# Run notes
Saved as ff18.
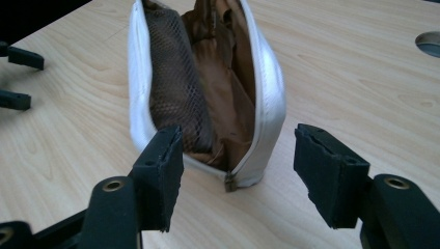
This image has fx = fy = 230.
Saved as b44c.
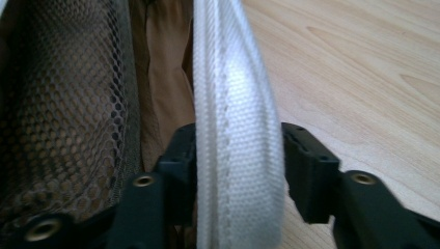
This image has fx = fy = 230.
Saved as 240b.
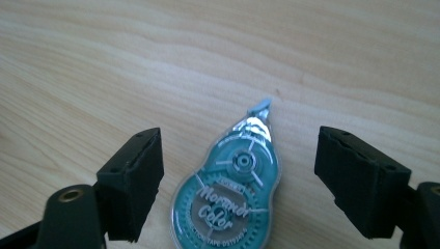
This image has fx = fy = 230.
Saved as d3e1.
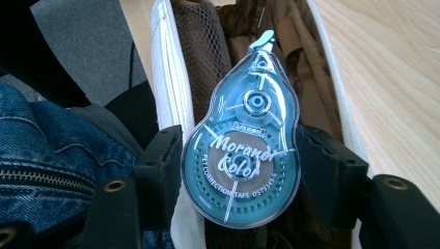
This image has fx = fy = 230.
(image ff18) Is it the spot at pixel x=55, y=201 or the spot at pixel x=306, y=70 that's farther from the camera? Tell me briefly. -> The spot at pixel x=306, y=70 is the farther one.
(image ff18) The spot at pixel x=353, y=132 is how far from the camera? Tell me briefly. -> Roughly 213 mm.
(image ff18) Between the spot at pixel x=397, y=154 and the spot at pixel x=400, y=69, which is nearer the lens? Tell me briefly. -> The spot at pixel x=397, y=154.
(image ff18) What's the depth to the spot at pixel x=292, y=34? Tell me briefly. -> Close to 307 mm.
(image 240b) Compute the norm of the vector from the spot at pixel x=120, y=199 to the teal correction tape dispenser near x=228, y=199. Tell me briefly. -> That's roughly 59 mm.
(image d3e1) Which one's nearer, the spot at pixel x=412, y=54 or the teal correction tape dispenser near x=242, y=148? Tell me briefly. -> The teal correction tape dispenser near x=242, y=148 is nearer the lens.
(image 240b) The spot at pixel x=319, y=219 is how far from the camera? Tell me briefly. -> Estimated at 119 mm.
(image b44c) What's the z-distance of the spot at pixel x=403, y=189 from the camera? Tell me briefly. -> That's 128 mm.
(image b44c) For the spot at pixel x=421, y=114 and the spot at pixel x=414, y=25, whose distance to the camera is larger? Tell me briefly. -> the spot at pixel x=414, y=25
